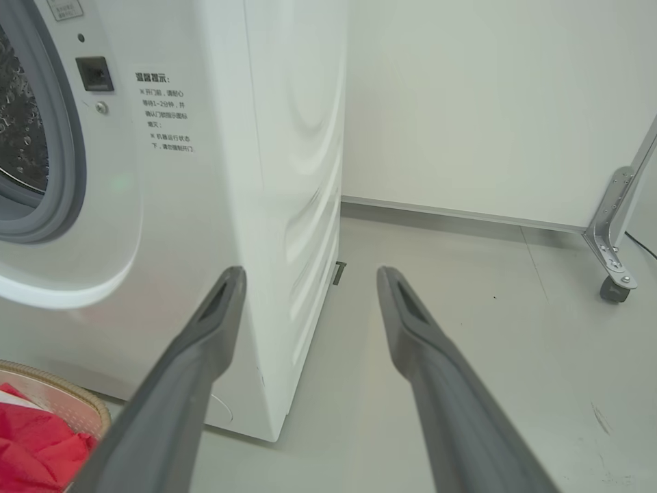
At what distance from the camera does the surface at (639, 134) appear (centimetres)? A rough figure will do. 67
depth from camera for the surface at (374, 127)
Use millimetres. 767
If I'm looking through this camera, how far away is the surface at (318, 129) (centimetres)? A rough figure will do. 40
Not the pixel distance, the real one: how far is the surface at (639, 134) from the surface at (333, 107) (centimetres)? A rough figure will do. 61
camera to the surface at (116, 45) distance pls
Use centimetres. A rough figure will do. 17
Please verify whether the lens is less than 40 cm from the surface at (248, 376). yes
